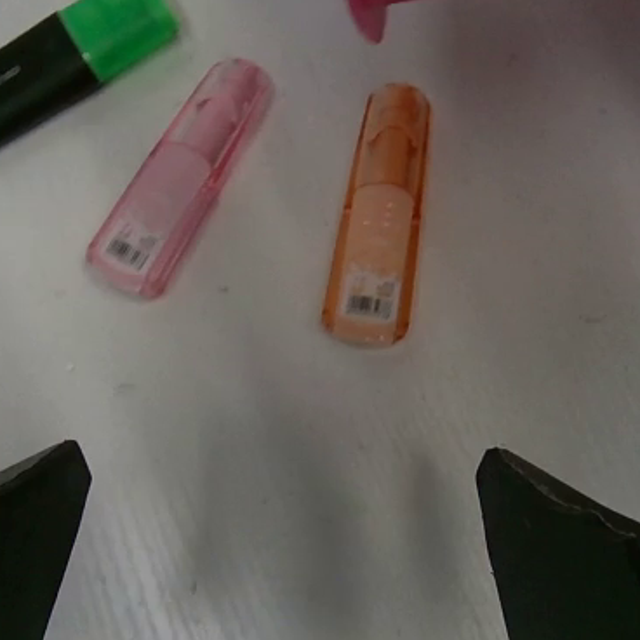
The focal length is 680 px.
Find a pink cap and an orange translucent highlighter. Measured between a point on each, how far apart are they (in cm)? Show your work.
Pink cap: at (140, 247), depth ≈ 21.0 cm
Orange translucent highlighter: at (367, 305), depth ≈ 20.3 cm
Offset across the image ≈ 7.2 cm
Depth offset = 21.0 - 20.3 = 0.7 cm
Total distance = √(offset across the image² + depth offset²) = √(7.2² + 0.7²) = 7.2 cm
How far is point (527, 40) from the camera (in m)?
0.223
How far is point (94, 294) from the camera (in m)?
0.222
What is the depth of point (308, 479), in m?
0.212
